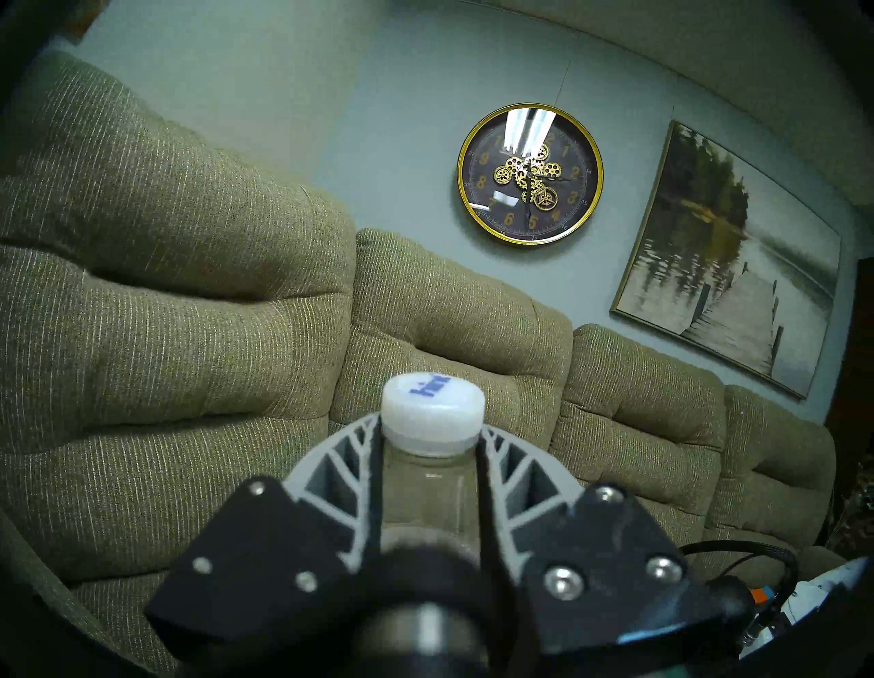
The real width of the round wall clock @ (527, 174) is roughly 0.593 m.
